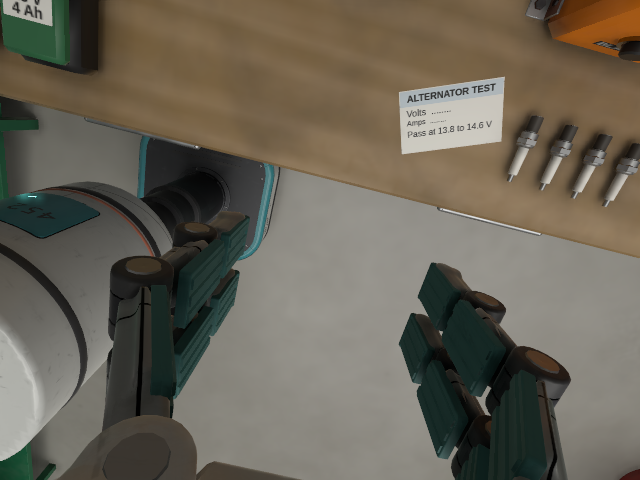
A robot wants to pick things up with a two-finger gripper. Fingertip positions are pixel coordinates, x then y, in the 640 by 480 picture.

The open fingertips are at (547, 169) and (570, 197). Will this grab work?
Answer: No

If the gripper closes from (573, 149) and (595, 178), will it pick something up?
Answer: Yes

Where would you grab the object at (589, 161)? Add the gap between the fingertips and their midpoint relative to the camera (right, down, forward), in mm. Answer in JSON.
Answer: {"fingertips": [[569, 161], [596, 171]], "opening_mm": 39, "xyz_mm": [341, -95, 430]}

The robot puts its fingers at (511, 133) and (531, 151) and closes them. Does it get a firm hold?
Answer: Yes

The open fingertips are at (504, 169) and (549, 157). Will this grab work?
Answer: No

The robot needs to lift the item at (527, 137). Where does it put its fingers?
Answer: [[504, 143], [532, 153]]

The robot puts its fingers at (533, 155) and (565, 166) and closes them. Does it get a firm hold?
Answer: Yes

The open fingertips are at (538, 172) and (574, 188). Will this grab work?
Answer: No

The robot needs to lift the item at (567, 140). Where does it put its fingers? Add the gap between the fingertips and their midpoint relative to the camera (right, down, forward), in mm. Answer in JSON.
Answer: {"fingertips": [[536, 157], [571, 155]], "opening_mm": 43, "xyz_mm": [301, -107, 428]}

